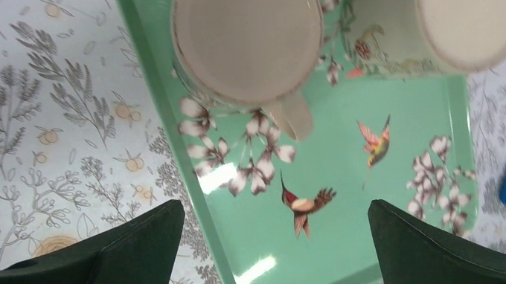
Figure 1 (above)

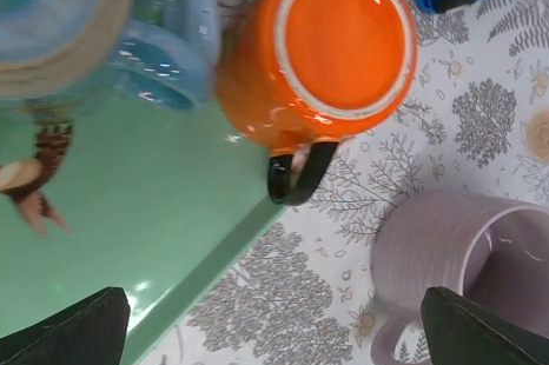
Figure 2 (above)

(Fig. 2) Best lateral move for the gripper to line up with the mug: right.
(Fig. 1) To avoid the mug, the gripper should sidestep left.
